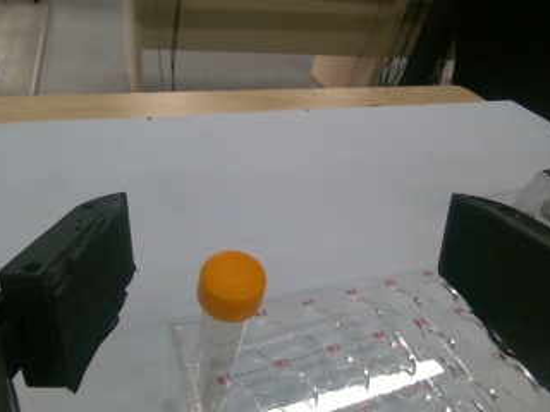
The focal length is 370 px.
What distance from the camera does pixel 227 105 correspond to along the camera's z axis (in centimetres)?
49.5

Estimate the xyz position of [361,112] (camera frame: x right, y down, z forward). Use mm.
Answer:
(116, -127, 513)

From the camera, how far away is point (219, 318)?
11.4 cm

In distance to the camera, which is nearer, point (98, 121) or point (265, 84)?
point (98, 121)

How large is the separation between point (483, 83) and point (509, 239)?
1550 millimetres

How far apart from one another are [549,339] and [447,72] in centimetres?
173.3

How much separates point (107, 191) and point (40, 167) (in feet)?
0.218

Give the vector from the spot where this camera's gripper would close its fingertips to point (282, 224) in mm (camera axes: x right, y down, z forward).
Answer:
(5, 8, 204)

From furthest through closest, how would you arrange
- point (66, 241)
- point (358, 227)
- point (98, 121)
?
point (98, 121) → point (358, 227) → point (66, 241)

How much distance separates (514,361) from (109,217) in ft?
0.607

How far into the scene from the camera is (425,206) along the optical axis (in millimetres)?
376

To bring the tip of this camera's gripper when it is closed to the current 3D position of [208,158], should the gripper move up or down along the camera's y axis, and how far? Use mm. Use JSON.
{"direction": "up", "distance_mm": 55}

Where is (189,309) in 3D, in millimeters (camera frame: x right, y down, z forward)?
(-55, 67, 238)

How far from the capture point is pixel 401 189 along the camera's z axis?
39.1cm

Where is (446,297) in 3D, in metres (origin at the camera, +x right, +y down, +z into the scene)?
(0.087, 0.047, 0.197)

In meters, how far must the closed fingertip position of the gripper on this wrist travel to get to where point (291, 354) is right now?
0.068

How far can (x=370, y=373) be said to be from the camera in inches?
6.23

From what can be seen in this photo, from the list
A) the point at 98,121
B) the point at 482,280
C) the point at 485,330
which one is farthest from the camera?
the point at 98,121

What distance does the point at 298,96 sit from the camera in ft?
1.836

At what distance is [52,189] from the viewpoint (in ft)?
0.960

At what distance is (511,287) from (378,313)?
0.336 ft

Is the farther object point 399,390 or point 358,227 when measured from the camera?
point 358,227

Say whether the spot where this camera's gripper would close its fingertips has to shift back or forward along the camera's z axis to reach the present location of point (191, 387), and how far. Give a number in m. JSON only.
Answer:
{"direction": "forward", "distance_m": 0.019}

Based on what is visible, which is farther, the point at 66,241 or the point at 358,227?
the point at 358,227

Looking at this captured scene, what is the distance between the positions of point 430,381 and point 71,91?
2.037m

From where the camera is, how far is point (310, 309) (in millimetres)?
173

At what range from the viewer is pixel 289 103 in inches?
21.13
